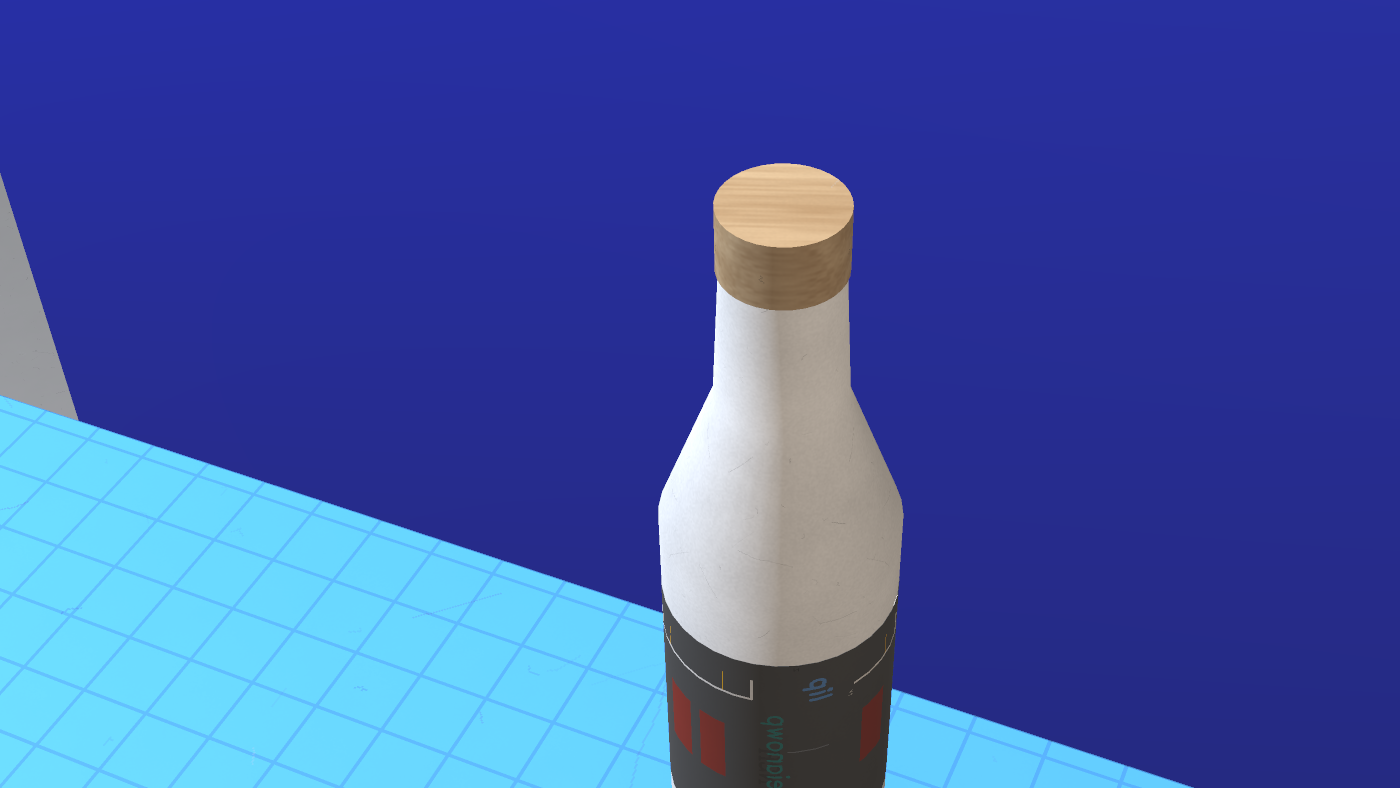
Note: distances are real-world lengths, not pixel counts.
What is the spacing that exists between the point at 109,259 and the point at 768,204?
90.2cm

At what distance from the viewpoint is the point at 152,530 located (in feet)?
2.21

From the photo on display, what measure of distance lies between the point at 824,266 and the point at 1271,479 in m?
0.60

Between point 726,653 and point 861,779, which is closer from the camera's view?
point 726,653

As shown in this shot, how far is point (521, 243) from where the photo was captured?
3.504 feet

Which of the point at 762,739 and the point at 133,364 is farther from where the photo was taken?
the point at 133,364

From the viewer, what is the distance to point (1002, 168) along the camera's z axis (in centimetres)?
90.3

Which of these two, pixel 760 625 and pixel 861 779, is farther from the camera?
pixel 861 779

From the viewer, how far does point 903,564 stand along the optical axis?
110.1 centimetres

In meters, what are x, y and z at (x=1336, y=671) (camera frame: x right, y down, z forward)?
(0.328, 0.143, 1.013)

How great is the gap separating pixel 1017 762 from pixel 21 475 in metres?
0.36

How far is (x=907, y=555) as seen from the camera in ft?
3.59

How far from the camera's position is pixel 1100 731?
1.12 m

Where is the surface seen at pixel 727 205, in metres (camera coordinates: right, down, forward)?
(0.006, -0.040, 0.419)

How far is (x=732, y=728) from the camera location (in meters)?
0.49

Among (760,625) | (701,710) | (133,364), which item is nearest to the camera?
(760,625)

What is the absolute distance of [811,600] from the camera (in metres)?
0.46

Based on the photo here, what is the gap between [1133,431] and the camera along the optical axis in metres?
0.97

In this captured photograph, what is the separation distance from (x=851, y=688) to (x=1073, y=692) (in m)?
0.65

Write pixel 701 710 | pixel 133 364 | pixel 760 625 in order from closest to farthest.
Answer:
pixel 760 625 → pixel 701 710 → pixel 133 364

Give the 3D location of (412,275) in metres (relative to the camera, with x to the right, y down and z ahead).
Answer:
(-0.164, -0.068, 1.122)

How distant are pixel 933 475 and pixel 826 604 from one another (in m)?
0.59

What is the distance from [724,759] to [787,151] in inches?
19.43
